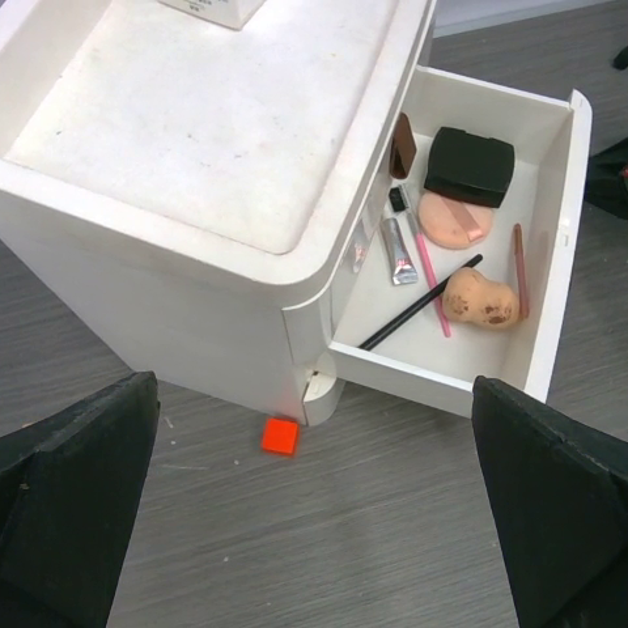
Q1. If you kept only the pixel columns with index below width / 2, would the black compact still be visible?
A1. no

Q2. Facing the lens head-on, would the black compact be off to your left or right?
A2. left

